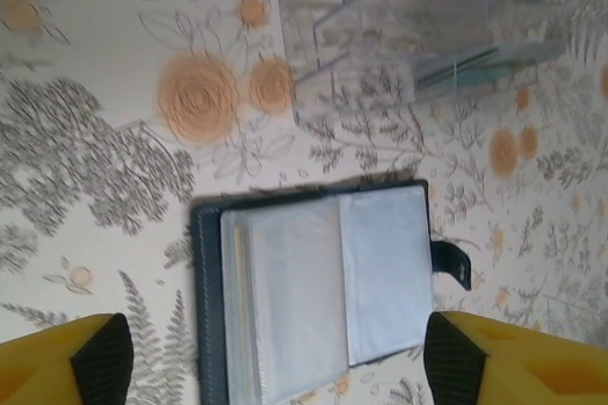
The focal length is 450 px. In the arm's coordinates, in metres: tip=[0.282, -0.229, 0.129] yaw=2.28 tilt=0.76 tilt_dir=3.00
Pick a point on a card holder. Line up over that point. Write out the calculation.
Card holder: pixel (318, 297)
Going straight down, the gripper lands at: (117, 257)
Gap right in the image ≈ 0.099 m
Gap up in the image ≈ -0.031 m
Image right, in the arm's axes = (cos(yaw), sin(yaw)) = (cos(2.28), sin(2.28)) = (-0.651, 0.759)
Image up, in the arm's axes = (-sin(yaw), cos(yaw)) = (-0.759, -0.651)
Move = gap right × image right + gap up × image up = 0.099 × (-0.651, 0.759) + (-0.031) × (-0.759, -0.651) = (-0.041, 0.095) m
New position = tip + move = (0.282, -0.229) + (-0.041, 0.095) = (0.241, -0.134) m
Distance to move = √((-0.041)² + 0.095²) = 0.103 m
Lined up before the move (within 0.02 m)? 0.103 ≥ 0.02, so no
